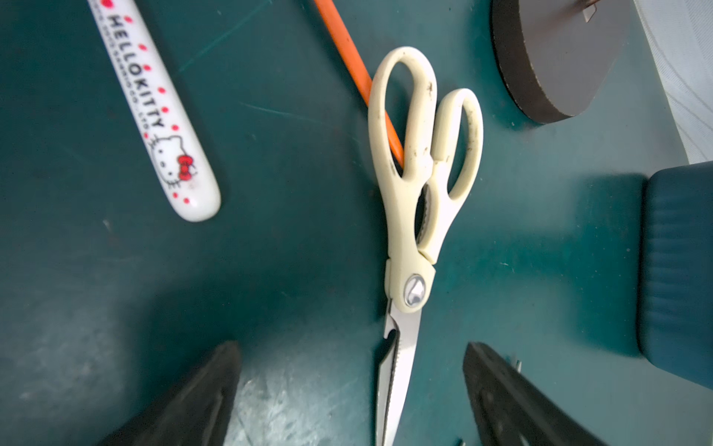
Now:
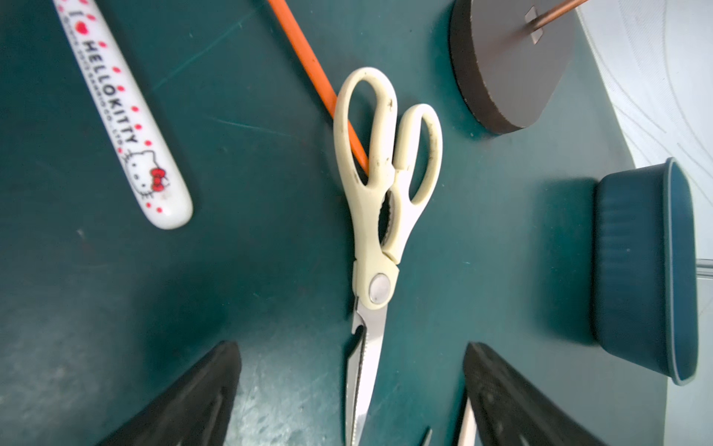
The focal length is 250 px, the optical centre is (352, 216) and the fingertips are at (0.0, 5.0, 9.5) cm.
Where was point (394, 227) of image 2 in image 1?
[430, 224]
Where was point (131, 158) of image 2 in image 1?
[158, 144]
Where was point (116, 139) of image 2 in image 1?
[142, 123]
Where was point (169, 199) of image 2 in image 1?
[197, 188]
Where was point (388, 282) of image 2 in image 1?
[424, 284]
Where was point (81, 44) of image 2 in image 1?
[106, 18]
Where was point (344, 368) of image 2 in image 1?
[374, 374]
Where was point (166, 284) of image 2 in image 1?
[193, 279]
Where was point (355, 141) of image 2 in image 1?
[390, 128]
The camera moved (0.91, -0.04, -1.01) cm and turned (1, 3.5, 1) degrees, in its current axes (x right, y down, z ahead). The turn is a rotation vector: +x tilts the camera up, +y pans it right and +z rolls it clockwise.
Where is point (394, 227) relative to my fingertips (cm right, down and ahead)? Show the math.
In image 1: (430, 224)
Lens distortion: small
Corrected for the turn = (430, 224) rotated by (-1, -3.5, -1) degrees = (414, 227)
Shift in x = 414 - 394 = 20 px
Pixels from centre = 414 - 352 = 62 px
Depth = (focal length * move right - pixels from centre * move ahead) / shift = (250 * 0.91 - 62 * (-1.01)) / 20 = (227.5 - (-62.62)) / 20 = 290.12 / 20 = 14.5 cm
Right of the camera = (x - centre x) * depth / focal length = (394 - 352) * 14.5 / 250 = 2.4 cm
Down from the camera = (y - centre y) * depth / focal length = (227 - 216) * 14.5 / 250 = 0.6 cm
From the fingertips = (right, down, depth) - fingertips = (2.4, 0.6, 14.5) - (0.0, 5.0, 9.5) = (2.4, -4.4, 5.0) cm
Would the fingertips close on that exact spot? no
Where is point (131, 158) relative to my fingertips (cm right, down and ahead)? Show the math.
In image 1: (158, 144)
Lens distortion: small
Corrected for the turn = (158, 144) rotated by (-1, -3.5, -1) degrees = (132, 149)
Shift in y = 149 - 158 = -9 px, too small to triangulate
Estimated depth: about 8.4 cm
Right of the camera: about -7.5 cm
Down from the camera: about -1.8 cm
From the fingertips = (right, down, depth) - fingertips = (-7.5, -1.8, 8.4) - (0.0, 5.0, 9.5) = (-7.5, -6.8, -1.1) cm
Would the fingertips close on that exact spot? no
